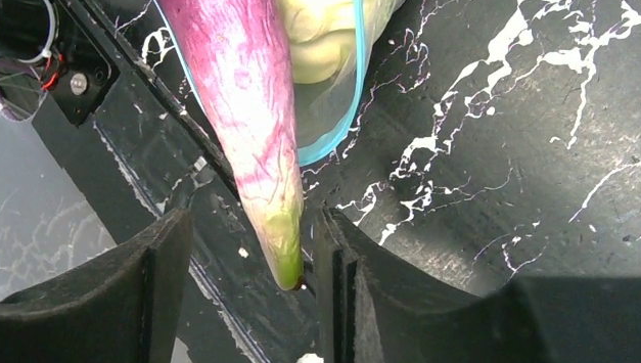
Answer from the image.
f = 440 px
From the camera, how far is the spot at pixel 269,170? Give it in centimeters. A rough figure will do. The camera is 13 centimeters from the spot at pixel 269,170.
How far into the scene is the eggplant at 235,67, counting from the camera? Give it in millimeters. 127 millimeters.
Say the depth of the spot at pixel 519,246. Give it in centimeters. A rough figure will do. That's 26 centimeters.
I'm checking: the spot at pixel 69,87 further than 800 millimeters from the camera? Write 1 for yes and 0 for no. 0
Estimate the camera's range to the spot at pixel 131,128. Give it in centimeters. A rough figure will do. I'd estimate 36 centimeters.
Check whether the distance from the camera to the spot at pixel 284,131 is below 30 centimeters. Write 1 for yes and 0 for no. 1
